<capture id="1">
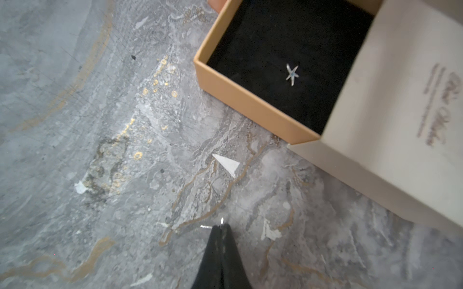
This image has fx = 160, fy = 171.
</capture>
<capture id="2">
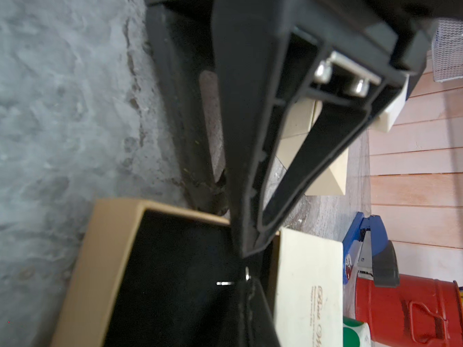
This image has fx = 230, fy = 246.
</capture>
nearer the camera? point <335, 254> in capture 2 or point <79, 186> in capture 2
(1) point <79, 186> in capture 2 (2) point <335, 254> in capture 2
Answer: 1
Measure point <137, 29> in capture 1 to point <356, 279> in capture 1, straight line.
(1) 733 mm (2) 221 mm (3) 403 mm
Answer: 2
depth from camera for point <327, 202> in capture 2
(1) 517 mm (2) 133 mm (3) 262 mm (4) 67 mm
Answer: 3
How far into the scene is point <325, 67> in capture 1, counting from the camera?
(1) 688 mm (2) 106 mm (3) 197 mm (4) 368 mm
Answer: 2
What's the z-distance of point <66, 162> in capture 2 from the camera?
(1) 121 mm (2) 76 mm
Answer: 2
